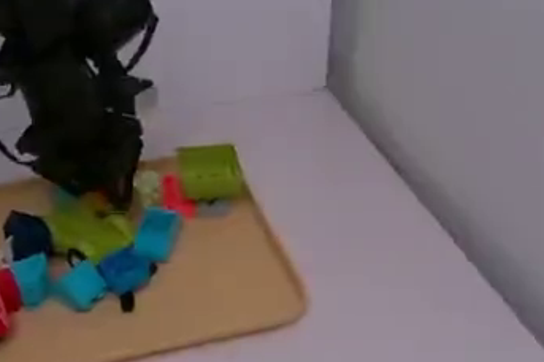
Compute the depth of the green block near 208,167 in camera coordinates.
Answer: 63.5 cm.
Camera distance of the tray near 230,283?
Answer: 55.5 cm.
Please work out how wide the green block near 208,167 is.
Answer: 6.1 cm.
